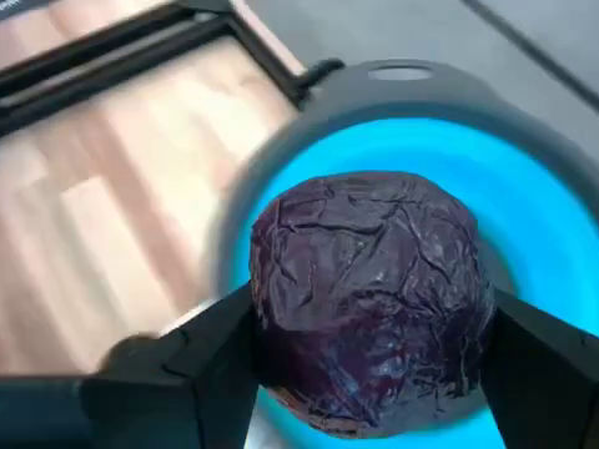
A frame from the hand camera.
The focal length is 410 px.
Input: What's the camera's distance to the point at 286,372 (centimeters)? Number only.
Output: 8.0
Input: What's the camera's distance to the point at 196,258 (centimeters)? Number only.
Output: 40.6
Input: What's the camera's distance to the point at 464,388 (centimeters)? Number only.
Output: 8.3
